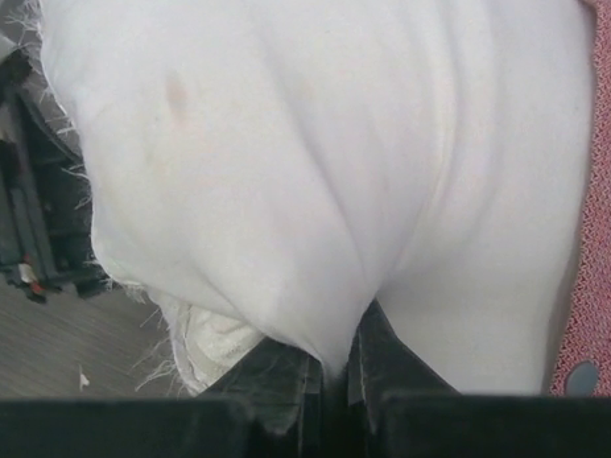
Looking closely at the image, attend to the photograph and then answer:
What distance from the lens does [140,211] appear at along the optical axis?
4.91 inches

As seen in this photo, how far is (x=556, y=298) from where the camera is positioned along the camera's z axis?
14.3 cm

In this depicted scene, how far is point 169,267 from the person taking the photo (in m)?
0.13

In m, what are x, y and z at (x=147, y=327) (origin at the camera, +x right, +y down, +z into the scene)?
(-0.141, 0.089, 0.524)

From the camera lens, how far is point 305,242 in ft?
0.36

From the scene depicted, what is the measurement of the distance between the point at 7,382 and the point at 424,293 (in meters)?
0.51

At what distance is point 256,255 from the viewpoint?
110 mm

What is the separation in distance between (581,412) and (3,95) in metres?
0.37

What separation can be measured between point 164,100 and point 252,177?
2.6 centimetres

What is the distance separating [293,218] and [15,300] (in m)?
0.52

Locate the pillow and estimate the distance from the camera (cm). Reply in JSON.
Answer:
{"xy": [325, 174], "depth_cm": 11.6}

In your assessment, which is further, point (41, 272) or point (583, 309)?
point (41, 272)

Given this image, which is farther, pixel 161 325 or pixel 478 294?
pixel 161 325

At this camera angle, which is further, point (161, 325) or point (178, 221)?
point (161, 325)

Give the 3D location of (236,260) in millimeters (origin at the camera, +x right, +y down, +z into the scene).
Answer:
(-13, 6, 111)

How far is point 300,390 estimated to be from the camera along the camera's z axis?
0.08 m

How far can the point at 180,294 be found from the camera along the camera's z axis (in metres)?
0.13

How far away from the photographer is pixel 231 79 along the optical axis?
0.12m
